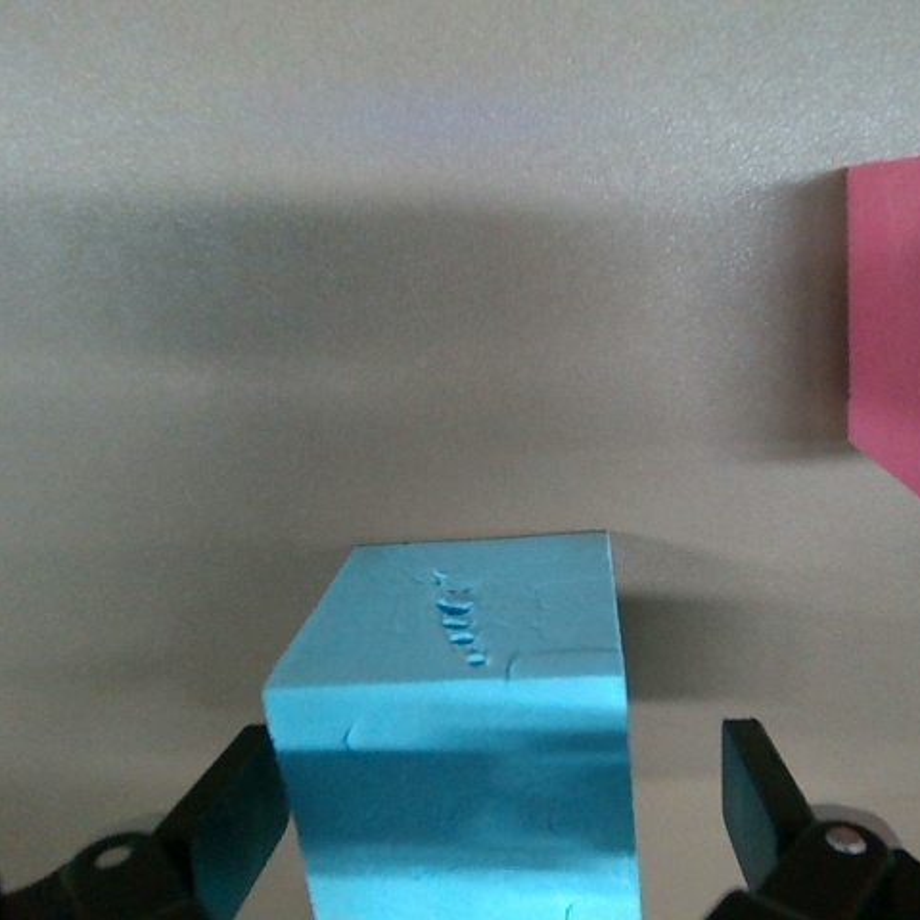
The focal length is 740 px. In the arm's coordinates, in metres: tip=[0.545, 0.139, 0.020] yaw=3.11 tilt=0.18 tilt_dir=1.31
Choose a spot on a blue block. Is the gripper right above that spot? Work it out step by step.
Blue block: at (455, 767)
Spot straight below the gripper: (505, 733)
Error right in the image ≈ -0.005 m
Error up in the image ≈ 0.020 m, after correcting for the viewing angle (in raw pixels, the point is below the landing spot)
Image right, in the arm's axes = (cos(yaw), sin(yaw)) = (cos(3.11), sin(3.11)) = (-1.000, 0.032)
Image up, in the arm's axes = (-sin(yaw), cos(yaw)) = (-0.032, -1.000)
Move = error right * image right + error up * image up = -0.005 * (-1.000, 0.032) + 0.020 * (-0.032, -1.000) = (0.004, -0.020) m
Goal = tip + move = (0.545, 0.139) + (0.004, -0.020) = (0.549, 0.119) m
Length of the move = sqrt(0.004^2 + (-0.020)^2) = 0.02040 m
Lined up (within 0.02 m)? 0.02040 >= 0.02, so no
